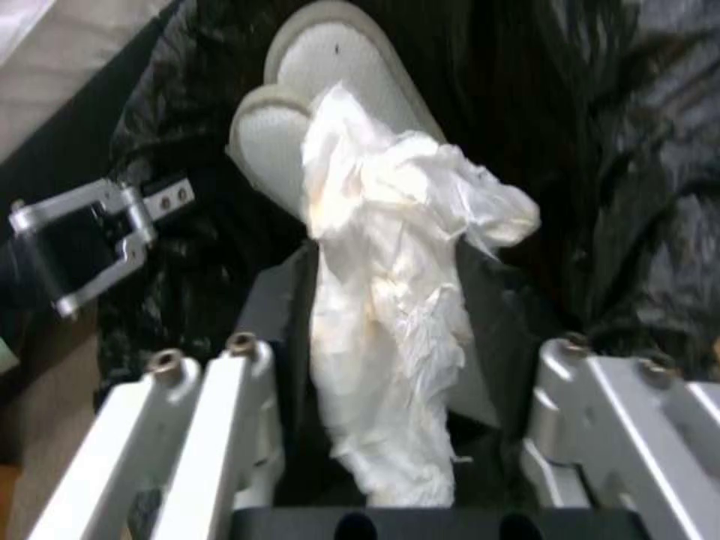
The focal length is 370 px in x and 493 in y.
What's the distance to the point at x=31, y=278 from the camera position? 15.2 centimetres
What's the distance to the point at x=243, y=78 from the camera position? 21.4 centimetres
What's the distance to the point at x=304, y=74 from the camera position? 20.0 centimetres
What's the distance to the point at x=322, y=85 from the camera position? 20.1 centimetres
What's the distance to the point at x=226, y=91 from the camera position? 21.4 centimetres
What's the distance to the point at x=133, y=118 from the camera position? 20.1 centimetres
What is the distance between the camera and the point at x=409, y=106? 22.2 centimetres
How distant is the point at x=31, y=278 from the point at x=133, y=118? 8.4 centimetres
